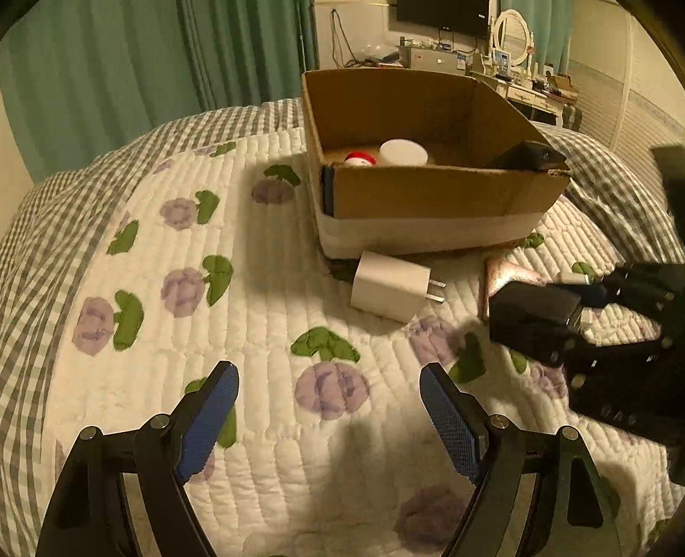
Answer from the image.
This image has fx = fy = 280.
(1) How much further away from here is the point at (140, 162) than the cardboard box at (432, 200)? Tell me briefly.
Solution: Approximately 0.137 m.
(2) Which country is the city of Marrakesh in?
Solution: Marrakesh is in Morocco.
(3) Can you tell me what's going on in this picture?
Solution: Black gripper fingers reach over a quilted bed with purple flowers, where a white plug-in charger lies in front of an open cardboard box.
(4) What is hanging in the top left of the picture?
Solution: A green curtain
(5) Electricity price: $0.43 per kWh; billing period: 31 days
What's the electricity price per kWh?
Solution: The electricity price is $0.43 per kWh.
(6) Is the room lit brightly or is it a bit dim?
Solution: A bit dim
